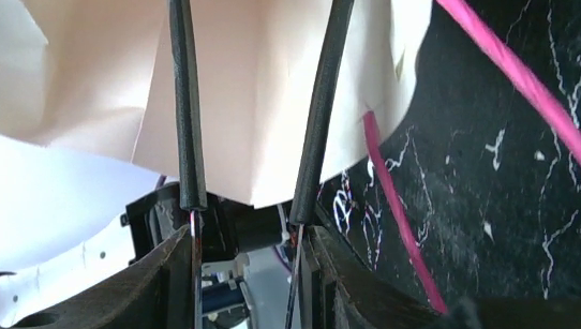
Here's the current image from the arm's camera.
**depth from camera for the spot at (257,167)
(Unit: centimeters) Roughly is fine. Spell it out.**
Nineteen centimetres

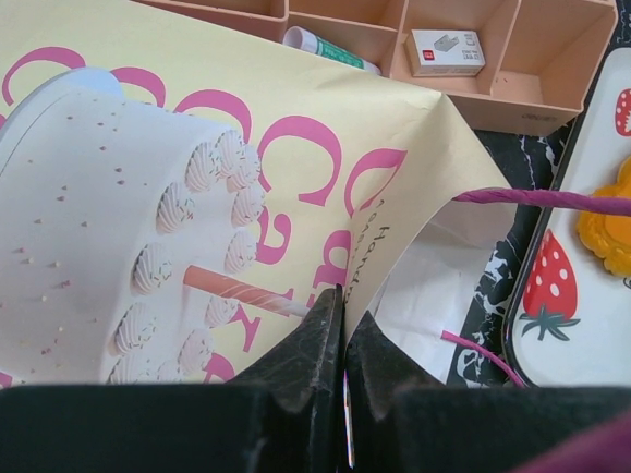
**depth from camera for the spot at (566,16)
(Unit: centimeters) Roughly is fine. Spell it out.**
Thirty-four centimetres

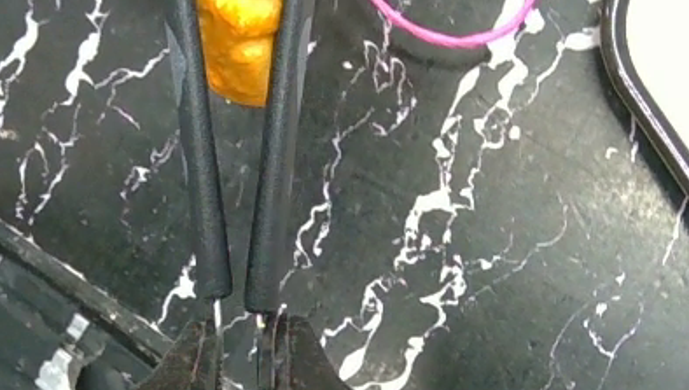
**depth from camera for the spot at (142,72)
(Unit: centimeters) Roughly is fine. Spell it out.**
Thirty-three centimetres

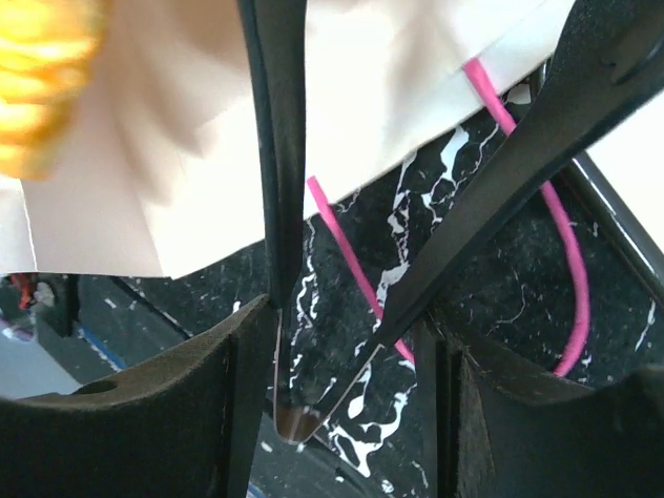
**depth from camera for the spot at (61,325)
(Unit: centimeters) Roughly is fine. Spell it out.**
Thirty-six centimetres

